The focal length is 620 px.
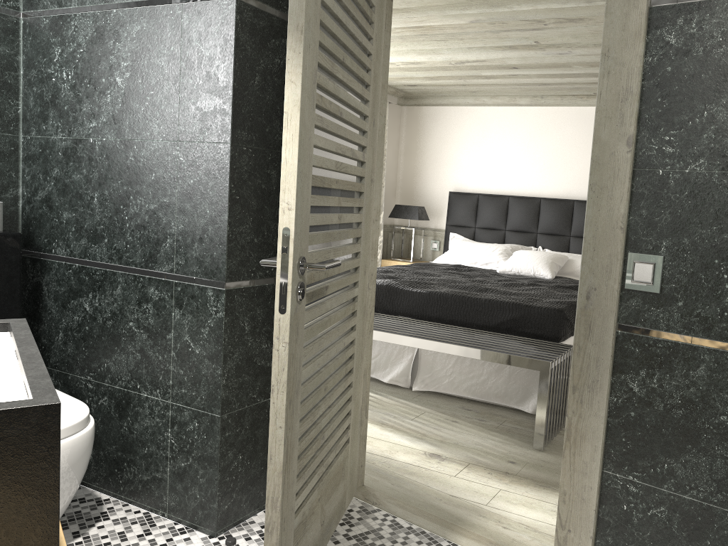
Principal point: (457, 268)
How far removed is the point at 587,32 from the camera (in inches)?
180

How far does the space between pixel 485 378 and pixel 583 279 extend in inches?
96.2

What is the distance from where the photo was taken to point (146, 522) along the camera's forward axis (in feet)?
8.77

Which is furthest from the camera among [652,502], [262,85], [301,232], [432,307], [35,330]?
[432,307]

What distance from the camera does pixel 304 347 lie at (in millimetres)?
2149

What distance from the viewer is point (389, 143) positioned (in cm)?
795

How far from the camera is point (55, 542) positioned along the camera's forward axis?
112 centimetres

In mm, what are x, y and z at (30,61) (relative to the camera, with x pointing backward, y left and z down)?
(-2922, 2004, -973)

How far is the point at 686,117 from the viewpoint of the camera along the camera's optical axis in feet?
6.78

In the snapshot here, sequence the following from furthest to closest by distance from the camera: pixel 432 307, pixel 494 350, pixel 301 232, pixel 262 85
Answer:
pixel 432 307, pixel 494 350, pixel 262 85, pixel 301 232

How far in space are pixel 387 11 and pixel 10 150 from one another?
1.91 m

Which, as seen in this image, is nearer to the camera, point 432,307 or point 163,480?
point 163,480

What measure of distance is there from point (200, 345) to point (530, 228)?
520 cm

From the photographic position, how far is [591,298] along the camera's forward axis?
7.43ft

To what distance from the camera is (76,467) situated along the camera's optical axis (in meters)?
2.35

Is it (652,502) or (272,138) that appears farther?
(272,138)

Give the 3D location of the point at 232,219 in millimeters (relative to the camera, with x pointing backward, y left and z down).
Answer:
(-2476, 897, -196)

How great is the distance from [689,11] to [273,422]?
1897mm

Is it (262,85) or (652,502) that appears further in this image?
(262,85)

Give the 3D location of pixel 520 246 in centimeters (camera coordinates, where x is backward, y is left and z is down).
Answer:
(-720, -74, -26)

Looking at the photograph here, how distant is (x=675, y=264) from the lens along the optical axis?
210 cm

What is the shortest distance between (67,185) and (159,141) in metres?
0.63

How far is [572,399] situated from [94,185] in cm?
227
